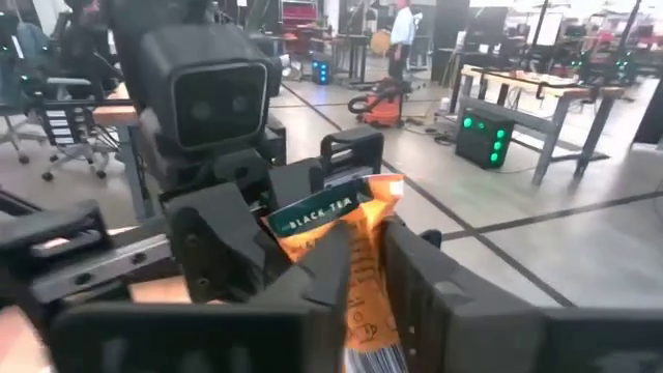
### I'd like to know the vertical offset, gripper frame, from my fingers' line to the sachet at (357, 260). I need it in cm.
0.3 centimeters down

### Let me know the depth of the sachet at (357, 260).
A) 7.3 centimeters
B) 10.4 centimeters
B

